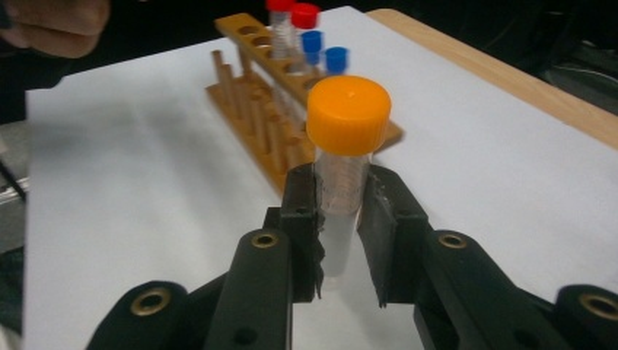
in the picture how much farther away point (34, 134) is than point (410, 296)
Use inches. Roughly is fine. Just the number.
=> 10
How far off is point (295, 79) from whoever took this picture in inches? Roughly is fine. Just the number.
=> 10
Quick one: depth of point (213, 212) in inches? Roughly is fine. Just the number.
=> 11
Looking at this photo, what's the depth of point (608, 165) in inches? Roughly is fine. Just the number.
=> 12
